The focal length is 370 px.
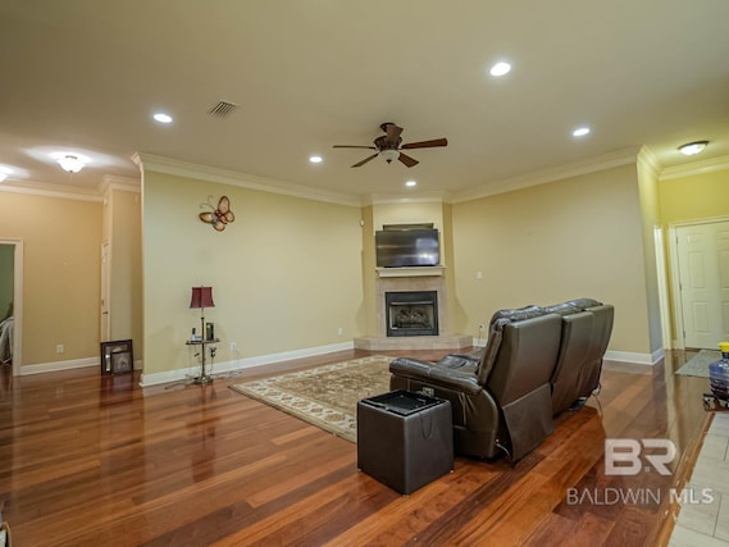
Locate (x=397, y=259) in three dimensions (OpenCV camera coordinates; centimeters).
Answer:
(62, -26, 693)

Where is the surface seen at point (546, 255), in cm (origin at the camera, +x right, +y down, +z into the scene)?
(293, -29, 601)

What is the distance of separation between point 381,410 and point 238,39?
2709 mm

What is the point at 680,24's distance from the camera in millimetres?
2662

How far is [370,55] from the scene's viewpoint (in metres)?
2.87

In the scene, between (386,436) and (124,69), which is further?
(124,69)

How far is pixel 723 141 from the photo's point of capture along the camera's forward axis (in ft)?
16.2

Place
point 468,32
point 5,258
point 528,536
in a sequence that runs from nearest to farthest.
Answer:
1. point 528,536
2. point 468,32
3. point 5,258

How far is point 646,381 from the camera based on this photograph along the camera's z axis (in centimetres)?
424

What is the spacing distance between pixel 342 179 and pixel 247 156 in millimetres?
1676

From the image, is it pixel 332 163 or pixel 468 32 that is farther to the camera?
pixel 332 163

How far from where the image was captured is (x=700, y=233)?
5876 mm

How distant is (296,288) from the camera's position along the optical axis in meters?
6.30

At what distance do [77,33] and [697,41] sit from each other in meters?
4.51

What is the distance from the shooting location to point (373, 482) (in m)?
2.21

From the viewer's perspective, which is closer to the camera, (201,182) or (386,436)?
(386,436)

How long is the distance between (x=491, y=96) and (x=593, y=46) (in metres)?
0.89

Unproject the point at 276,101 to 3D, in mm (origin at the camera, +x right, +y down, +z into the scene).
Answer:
(-846, -1638, 3520)

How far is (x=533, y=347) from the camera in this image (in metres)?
2.38

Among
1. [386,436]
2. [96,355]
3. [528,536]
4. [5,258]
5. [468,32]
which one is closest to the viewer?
[528,536]

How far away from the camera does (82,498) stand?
2120mm

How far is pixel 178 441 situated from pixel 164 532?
1209 millimetres

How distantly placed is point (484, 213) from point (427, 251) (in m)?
1.26
